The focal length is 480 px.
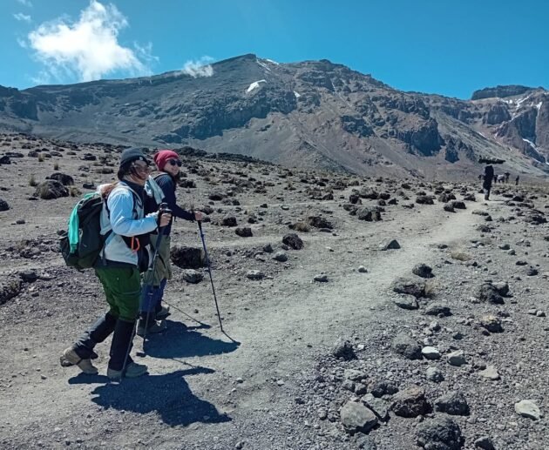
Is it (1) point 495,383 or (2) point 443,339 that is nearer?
(1) point 495,383

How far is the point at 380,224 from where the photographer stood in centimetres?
1966

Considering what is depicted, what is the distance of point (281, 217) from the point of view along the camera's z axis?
19125mm

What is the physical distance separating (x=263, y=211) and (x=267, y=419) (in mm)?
15157

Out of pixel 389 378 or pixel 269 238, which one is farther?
pixel 269 238

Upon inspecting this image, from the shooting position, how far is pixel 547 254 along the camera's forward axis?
13820 mm

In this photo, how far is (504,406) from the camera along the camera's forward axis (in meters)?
5.80

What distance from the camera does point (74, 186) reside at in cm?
2216

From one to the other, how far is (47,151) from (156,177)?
3699 centimetres

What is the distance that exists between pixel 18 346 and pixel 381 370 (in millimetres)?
5410

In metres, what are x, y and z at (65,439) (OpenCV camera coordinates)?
(-2.15, 2.22, 4.90)

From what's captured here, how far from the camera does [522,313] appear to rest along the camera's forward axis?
873 cm

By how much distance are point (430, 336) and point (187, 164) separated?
38.4 meters

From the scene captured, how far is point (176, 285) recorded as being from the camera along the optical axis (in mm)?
10258

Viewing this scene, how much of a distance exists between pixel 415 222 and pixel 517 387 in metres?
14.6

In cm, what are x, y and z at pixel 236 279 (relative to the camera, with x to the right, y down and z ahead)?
(-86, 125, 1079)

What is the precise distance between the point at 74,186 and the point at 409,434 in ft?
67.2

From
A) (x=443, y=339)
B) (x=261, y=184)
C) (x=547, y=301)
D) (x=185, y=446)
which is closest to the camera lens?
(x=185, y=446)

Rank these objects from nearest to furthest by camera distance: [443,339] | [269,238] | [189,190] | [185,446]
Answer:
1. [185,446]
2. [443,339]
3. [269,238]
4. [189,190]

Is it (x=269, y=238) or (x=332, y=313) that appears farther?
(x=269, y=238)

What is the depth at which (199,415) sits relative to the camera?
5375 millimetres

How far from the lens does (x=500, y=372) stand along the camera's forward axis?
258 inches

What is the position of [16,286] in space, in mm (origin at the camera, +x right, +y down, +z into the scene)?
(-4880, 1172, 9016)
